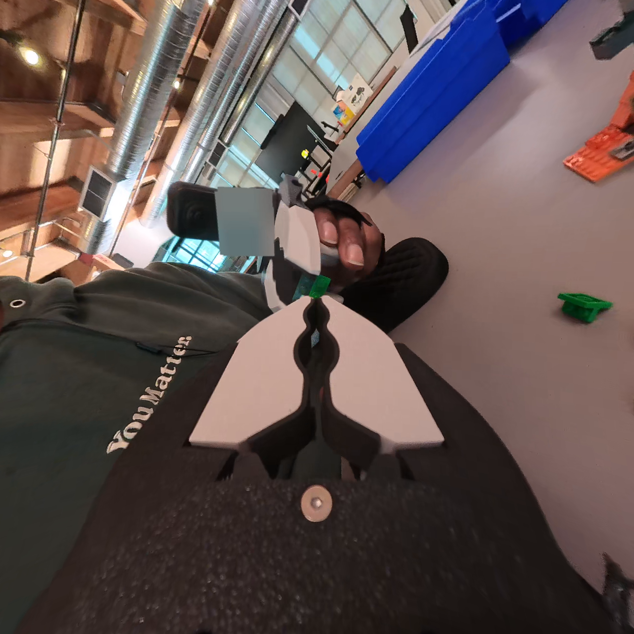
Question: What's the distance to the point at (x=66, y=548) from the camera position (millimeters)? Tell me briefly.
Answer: From where the picture was taken, the point at (x=66, y=548) is about 152mm away.

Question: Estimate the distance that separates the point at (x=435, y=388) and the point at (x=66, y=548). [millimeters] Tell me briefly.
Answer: The point at (x=435, y=388) and the point at (x=66, y=548) sit about 222mm from each other.

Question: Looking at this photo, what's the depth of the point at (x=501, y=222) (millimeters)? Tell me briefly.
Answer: The range from the camera to the point at (x=501, y=222) is 247mm.

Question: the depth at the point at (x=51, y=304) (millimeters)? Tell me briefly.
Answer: The depth of the point at (x=51, y=304) is 259mm.

